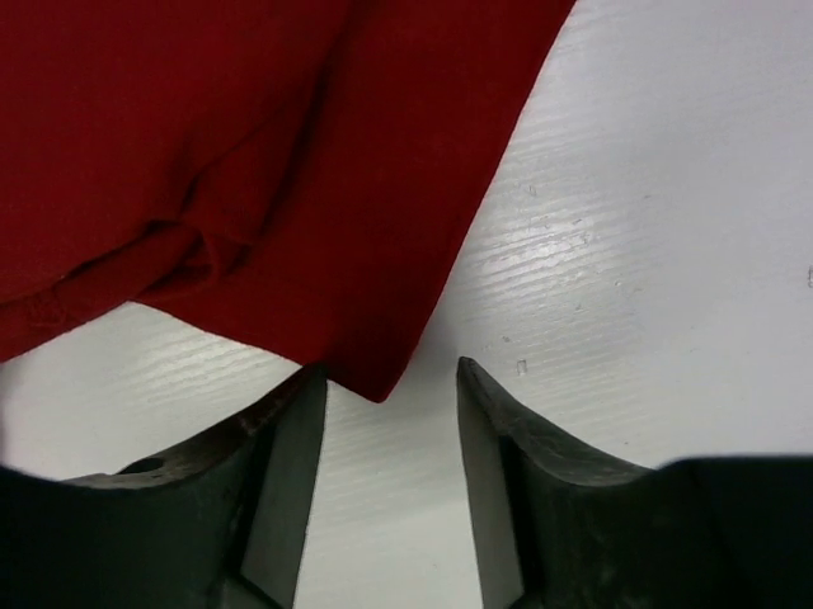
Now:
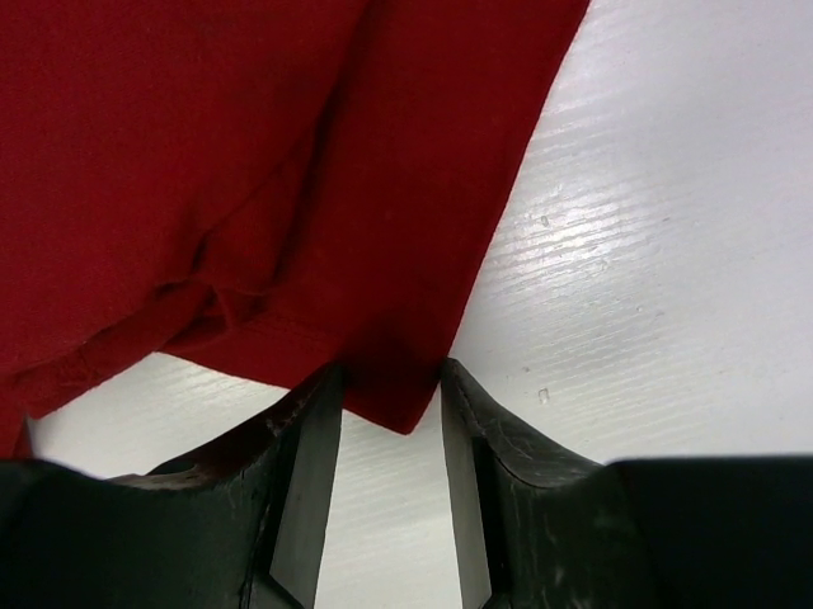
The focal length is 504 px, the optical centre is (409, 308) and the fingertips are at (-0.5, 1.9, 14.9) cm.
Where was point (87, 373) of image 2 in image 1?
[59, 315]
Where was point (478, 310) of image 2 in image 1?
[460, 277]
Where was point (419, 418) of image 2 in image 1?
[396, 384]
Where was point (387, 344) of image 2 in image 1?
[369, 306]
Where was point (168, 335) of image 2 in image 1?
[147, 281]
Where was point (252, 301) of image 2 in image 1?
[237, 252]
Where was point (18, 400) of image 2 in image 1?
out of view
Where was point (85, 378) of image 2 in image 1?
[57, 321]
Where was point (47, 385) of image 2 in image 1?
[17, 323]
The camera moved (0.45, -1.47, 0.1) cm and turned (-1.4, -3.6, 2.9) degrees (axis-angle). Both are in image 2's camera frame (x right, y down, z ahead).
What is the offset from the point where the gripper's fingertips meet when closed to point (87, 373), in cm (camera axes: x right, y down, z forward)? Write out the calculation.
Same point in image 1: (59, 315)
Lens distortion: small
Corrected for the turn = (59, 315) rotated by (1.4, 3.6, -2.9) degrees = (105, 319)
Disparity in y = 319 - 373 = -54 px
Pixels from centre = 319 - 308 = 11 px
Depth = (focal length × move down - pixels from centre × move ahead) / disparity = (504 × (-1.47) - 11 × 0.1) / (-54) = (-740.88 - 1.1) / (-54) = -741.98 / (-54) = 13.7 cm
Right of the camera ≈ -8.9 cm
Down from the camera ≈ 1.8 cm
Offset = (right, down, depth) - fingertips = (-8.9, 1.8, 13.7) - (-0.5, 1.9, 14.9) = (-8.4, -0.1, -1.2) cm
Between the fingers? no
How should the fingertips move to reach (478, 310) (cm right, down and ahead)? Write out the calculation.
Same point in image 1: (460, 277)
Lens distortion: small
Corrected for the turn = (460, 277) rotated by (1.4, 3.6, -2.9) degrees = (490, 261)
Disparity in y = 261 - 310 = -49 px
Pixels from centre = 261 - 308 = -47 px
Depth = (focal length × move down - pixels from centre × move ahead) / disparity = (504 × (-1.47) - (-47) × 0.1) / (-49) = (-740.88 - (-4.7)) / (-49) = -736.18 / (-49) = 15.0 cm
Right of the camera = (x - centre x) × depth / focal length = (478 - 409) × 15.0 / 504 = 2.1 cm
Down from the camera = (y - centre y) × depth / focal length = (310 - 308) × 15.0 / 504 = 0.1 cm
Offset = (right, down, depth) - fingertips = (2.1, 0.1, 15.0) - (-0.5, 1.9, 14.9) = (2.6, -1.8, 0.1) cm
Between the fingers? maybe
